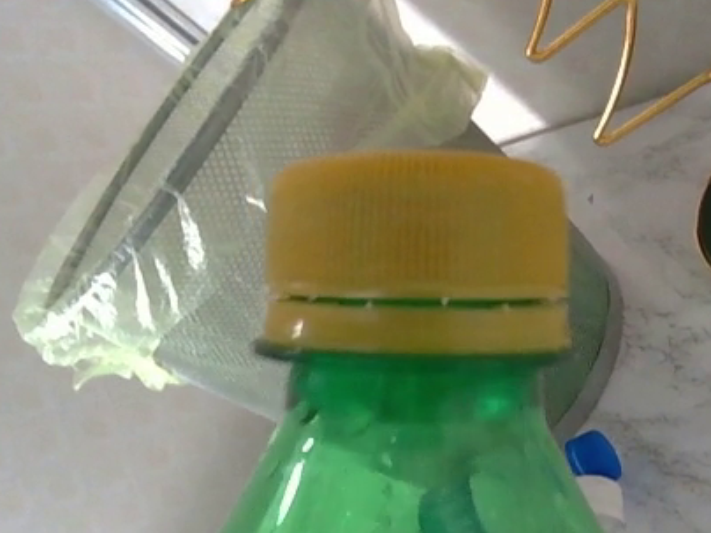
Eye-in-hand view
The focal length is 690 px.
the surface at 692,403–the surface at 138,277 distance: 0.29m
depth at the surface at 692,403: 0.36m
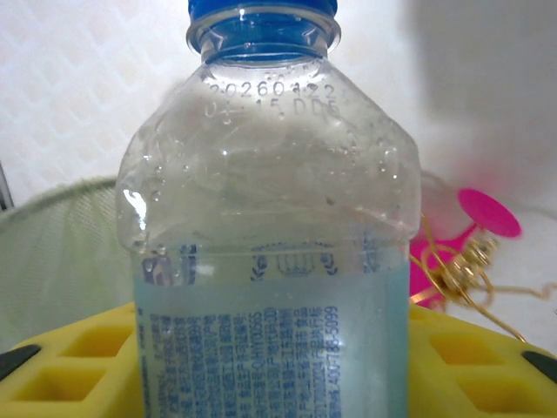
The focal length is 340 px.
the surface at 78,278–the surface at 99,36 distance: 0.25m
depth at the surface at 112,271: 0.33m
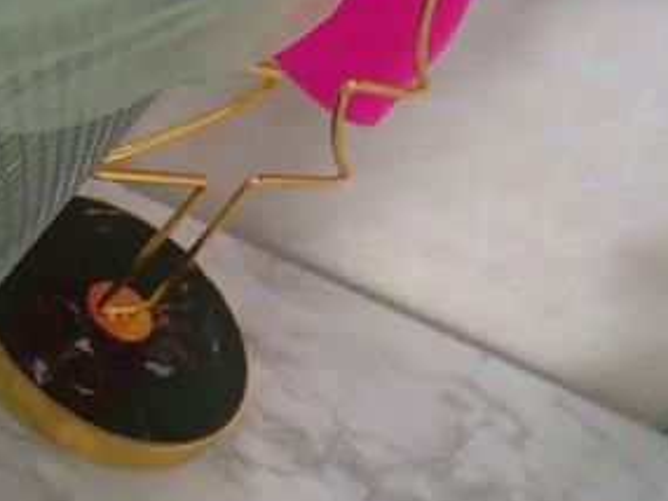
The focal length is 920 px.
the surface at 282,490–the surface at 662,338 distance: 0.42m
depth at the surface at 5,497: 0.36m
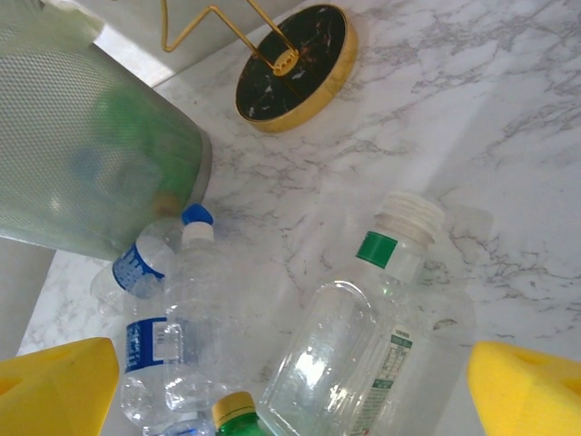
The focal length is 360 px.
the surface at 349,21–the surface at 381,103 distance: 0.11m
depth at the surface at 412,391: 0.22m
